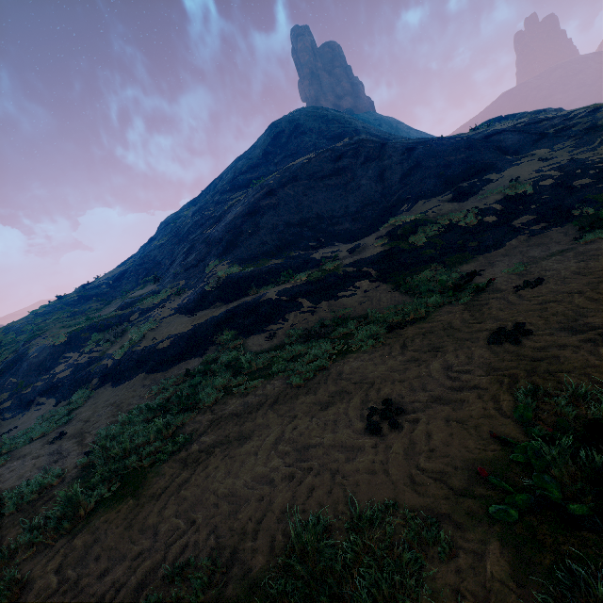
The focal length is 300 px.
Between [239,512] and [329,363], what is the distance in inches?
147

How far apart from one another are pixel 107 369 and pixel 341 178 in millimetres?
18057

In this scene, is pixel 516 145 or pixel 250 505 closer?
pixel 250 505

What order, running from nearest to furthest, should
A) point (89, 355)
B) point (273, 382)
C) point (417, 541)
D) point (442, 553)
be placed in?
point (442, 553) → point (417, 541) → point (273, 382) → point (89, 355)

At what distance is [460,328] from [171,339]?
11298 millimetres

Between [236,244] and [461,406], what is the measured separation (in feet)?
58.5

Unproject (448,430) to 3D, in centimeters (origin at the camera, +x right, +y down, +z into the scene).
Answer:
(159, 140, 328)

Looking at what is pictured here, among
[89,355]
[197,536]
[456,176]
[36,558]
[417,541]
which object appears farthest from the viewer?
[456,176]

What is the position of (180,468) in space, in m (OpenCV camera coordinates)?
(-1.87, 2.58, 4.65)

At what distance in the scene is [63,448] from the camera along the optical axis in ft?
26.0

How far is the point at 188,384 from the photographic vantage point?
8875mm

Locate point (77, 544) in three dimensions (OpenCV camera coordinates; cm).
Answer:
(-278, 302, 375)

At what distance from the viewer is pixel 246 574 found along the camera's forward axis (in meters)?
2.52

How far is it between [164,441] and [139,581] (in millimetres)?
3141

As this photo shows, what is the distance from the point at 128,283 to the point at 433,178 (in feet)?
90.0

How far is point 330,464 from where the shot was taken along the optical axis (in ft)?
11.3

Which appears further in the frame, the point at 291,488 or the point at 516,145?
the point at 516,145

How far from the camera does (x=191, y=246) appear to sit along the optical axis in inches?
964

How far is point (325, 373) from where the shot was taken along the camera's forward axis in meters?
6.27

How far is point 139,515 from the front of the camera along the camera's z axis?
12.6 ft

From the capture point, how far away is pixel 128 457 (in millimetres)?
5676

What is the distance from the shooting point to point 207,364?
10578 millimetres
